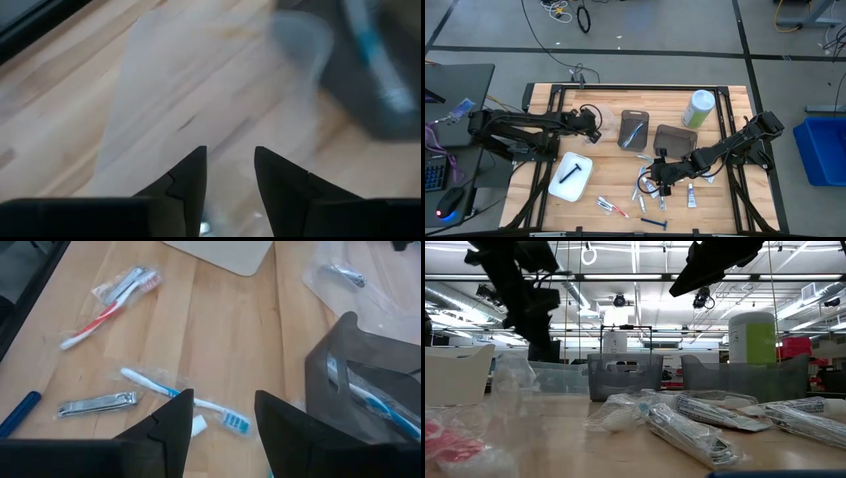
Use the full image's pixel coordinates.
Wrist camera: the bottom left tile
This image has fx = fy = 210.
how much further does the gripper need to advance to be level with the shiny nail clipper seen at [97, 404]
9.7 cm.
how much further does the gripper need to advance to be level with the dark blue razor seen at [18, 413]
8.0 cm.
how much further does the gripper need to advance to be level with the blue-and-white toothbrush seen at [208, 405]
11.3 cm.
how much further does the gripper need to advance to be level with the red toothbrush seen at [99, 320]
17.3 cm.
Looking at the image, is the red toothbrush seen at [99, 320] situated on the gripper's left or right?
Left.
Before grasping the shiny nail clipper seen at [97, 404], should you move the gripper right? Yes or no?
No.
